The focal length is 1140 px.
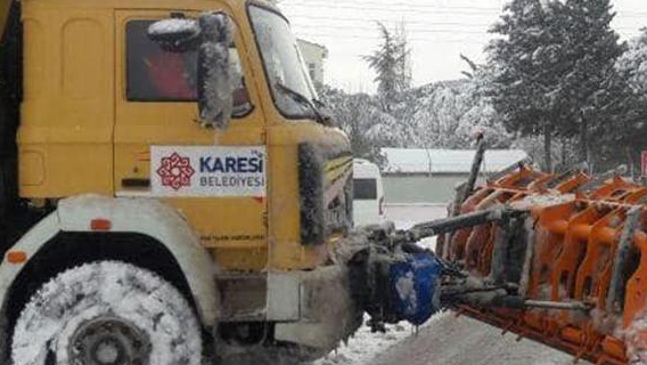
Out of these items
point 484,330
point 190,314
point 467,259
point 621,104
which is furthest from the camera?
point 621,104

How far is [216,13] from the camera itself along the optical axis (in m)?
6.98

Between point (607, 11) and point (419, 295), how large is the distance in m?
33.3

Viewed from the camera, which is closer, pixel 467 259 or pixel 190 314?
pixel 190 314

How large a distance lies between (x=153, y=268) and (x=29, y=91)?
133cm

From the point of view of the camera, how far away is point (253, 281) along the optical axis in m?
7.15

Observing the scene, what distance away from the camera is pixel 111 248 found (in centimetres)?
740

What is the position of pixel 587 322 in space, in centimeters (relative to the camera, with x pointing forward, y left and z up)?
(723, -171, -90)

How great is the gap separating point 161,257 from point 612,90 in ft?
107

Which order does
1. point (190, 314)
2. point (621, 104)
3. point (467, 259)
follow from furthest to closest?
point (621, 104), point (467, 259), point (190, 314)

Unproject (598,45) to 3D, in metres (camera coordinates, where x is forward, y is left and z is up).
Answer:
(38.23, -9.34, 4.69)

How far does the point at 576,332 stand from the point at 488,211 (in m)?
1.04

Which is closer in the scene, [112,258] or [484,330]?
[112,258]

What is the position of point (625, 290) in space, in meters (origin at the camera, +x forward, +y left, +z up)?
(6.94, -1.89, -0.67)

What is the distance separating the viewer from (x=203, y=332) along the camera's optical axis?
23.9 ft

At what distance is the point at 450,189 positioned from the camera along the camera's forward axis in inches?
1650

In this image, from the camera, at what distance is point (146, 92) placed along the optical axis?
7.16 m

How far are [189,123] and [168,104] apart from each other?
7.0 inches

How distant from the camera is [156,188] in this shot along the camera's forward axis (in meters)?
7.11

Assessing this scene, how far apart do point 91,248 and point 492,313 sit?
9.12 feet

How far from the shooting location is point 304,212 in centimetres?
701

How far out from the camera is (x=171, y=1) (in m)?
7.20

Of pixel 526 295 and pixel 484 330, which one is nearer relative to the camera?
pixel 526 295
